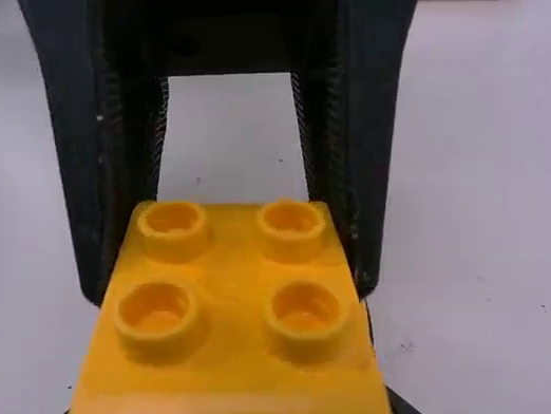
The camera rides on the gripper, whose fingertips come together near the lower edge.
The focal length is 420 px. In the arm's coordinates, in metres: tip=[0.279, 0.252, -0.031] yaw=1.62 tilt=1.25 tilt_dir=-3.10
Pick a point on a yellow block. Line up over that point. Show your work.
Yellow block: pixel (229, 371)
Where the gripper would land: (244, 410)
Gap right in the picture ≈ -0.002 m
Gap up in the picture ≈ -0.013 m (as if seen from straight overhead; perspective puts the point's pixel above the landing spot)
Picture right, in the arm's axes = (cos(yaw), sin(yaw)) = (cos(1.62), sin(1.62)) = (-0.049, 0.999)
Picture up, in the arm's axes = (-sin(yaw), cos(yaw)) = (-0.999, -0.049)
Move = gap right * picture right + gap up * picture up = -0.002 * (-0.049, 0.999) + (-0.013) * (-0.999, -0.049) = (0.013, -0.001) m
New position = tip + move = (0.279, 0.252) + (0.013, -0.001) = (0.292, 0.251) m
Distance to move = sqrt(0.013^2 + (-0.001)^2) = 0.013 m
Lined up before moving (within 0.02 m)? 0.013 < 0.02, so yes
